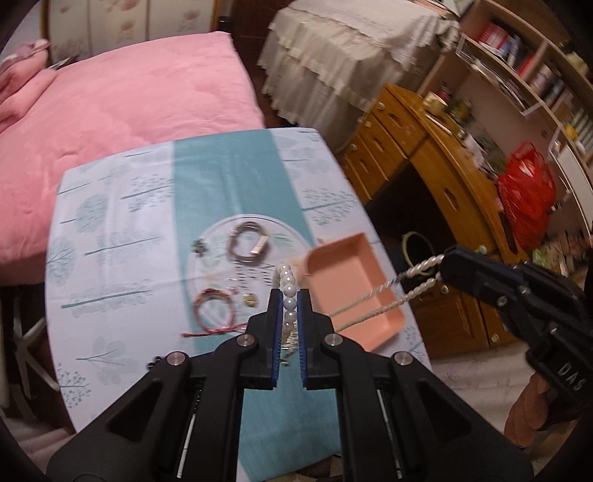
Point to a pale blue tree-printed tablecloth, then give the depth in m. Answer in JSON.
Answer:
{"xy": [122, 222], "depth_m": 0.320}

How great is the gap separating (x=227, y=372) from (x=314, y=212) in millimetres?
387

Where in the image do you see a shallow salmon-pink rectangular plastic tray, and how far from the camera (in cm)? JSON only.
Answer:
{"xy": [341, 276], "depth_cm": 38.2}

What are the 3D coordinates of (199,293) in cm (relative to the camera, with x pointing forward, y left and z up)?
(30.9, 13.4, -8.6)

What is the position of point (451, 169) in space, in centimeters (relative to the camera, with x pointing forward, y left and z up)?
(66.1, -58.9, 23.8)

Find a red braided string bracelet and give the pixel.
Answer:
[213, 309]

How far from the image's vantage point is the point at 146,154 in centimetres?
39.8

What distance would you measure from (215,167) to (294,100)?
125.4 centimetres

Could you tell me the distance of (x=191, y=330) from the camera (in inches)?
11.05

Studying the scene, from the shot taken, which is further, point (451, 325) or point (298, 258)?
point (451, 325)

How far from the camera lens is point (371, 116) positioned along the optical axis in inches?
38.30

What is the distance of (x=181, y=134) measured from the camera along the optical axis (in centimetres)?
60.4

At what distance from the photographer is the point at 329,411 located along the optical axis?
0.267m

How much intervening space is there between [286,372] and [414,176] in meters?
1.026

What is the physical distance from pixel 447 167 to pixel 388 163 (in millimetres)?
314

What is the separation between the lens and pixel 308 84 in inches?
47.92

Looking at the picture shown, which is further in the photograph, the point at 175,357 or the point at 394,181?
the point at 394,181

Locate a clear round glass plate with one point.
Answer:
(219, 237)

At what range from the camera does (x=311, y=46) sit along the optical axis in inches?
42.77

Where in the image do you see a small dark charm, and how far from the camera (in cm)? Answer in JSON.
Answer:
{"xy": [199, 246], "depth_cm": 34.2}

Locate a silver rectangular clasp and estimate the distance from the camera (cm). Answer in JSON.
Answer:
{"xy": [260, 245], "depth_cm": 35.6}

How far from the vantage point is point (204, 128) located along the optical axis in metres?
0.637

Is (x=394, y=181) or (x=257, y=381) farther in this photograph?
(x=394, y=181)
